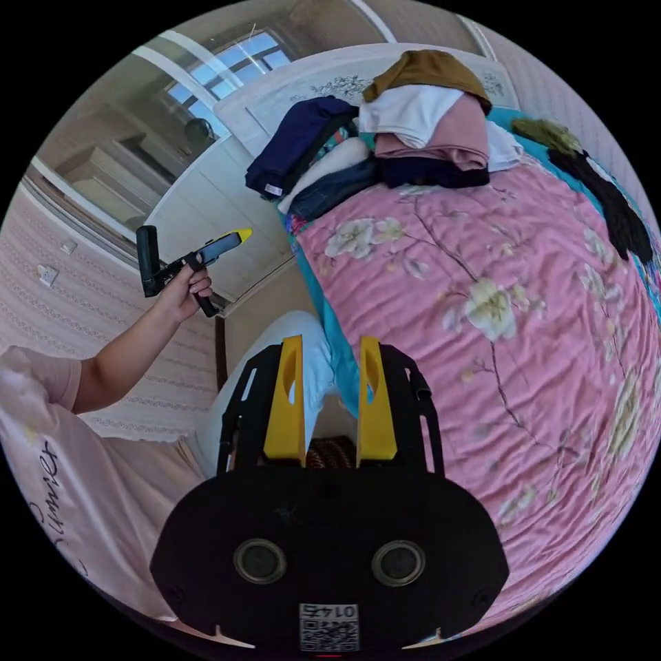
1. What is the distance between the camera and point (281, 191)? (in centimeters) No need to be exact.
42 cm, roughly.
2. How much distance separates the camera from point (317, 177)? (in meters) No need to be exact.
About 0.41 m from the camera.
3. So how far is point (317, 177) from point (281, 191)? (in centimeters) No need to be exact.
I get 10 cm.
